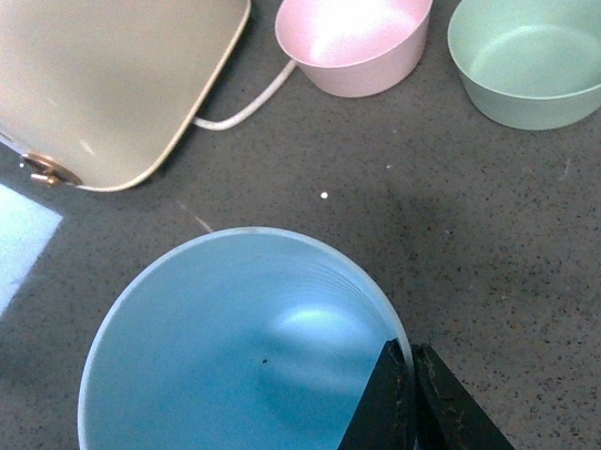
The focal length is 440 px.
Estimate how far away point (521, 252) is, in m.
0.258
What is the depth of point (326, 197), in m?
0.306
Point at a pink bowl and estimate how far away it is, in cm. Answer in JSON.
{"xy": [353, 34], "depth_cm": 35.2}
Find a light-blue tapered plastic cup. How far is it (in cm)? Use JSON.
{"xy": [230, 364], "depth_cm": 15.1}
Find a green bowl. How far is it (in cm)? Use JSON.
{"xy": [543, 51], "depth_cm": 30.2}
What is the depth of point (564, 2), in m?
0.295
